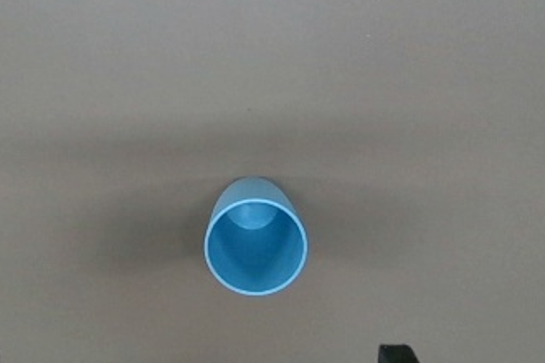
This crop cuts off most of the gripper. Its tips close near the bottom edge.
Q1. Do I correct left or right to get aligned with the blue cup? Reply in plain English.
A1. Hmm, right.

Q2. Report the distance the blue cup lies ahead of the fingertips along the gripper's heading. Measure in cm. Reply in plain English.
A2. 41.2 cm in the pointing direction.

